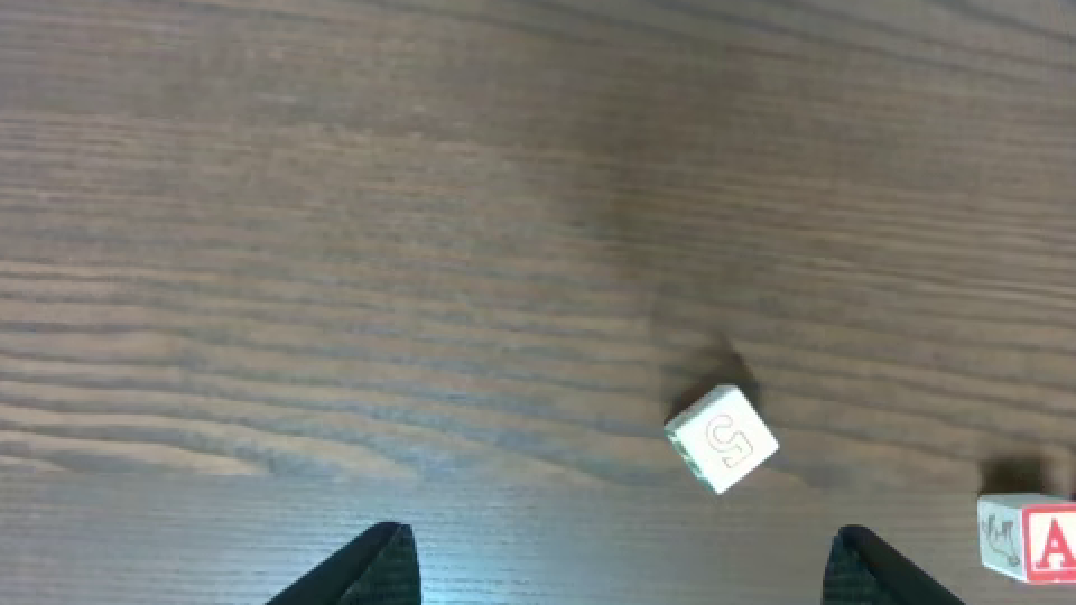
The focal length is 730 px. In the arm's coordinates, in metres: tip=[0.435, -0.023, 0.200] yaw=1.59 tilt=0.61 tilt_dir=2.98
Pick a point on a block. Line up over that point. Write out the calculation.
Block: at (722, 438)
Spot straight below the gripper: (548, 456)
Error right in the image ≈ 0.065 m
Error up in the image ≈ 0.010 m
Image right, in the arm's axes = (cos(yaw), sin(yaw)) = (cos(1.59), sin(1.59)) = (-0.019, 1.000)
Image up, in the arm's axes = (-sin(yaw), cos(yaw)) = (-1.000, -0.019)
Move = error right * image right + error up * image up = 0.065 * (-0.019, 1.000) + 0.010 * (-1.000, -0.019) = (-0.011, 0.065) m
Target = tip + move = (0.435, -0.023) + (-0.011, 0.065) = (0.424, 0.042) m
Distance to move = sqrt((-0.011)^2 + 0.065^2) = 0.066 m
Already lined up (within 0.02 m)? 0.066 >= 0.02, so no
